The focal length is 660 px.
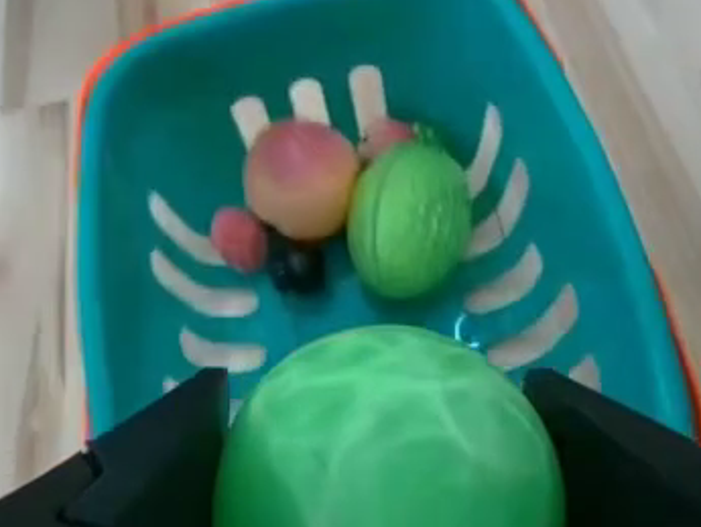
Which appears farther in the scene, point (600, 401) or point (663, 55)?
point (663, 55)

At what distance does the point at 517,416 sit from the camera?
0.086 meters

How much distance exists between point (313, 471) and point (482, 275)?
24.6 centimetres

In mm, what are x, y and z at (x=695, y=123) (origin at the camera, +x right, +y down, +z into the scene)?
(184, -75, 363)

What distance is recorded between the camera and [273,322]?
329 mm

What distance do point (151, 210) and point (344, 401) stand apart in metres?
0.235

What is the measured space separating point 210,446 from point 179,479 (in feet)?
0.039

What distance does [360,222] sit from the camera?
296 millimetres

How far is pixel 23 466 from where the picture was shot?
0.341 meters

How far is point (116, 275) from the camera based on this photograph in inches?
10.28

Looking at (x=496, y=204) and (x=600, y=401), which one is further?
(x=496, y=204)

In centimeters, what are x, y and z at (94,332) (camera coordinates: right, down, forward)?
(-9.4, 2.5, 23.5)

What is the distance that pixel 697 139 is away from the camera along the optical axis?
35.9 centimetres

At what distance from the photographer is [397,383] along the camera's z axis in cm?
8.6

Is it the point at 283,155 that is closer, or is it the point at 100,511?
the point at 100,511

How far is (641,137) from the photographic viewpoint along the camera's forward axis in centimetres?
36.5

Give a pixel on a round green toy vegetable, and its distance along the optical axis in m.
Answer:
(389,471), 0.076 m

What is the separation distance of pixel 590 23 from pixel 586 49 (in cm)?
1.9
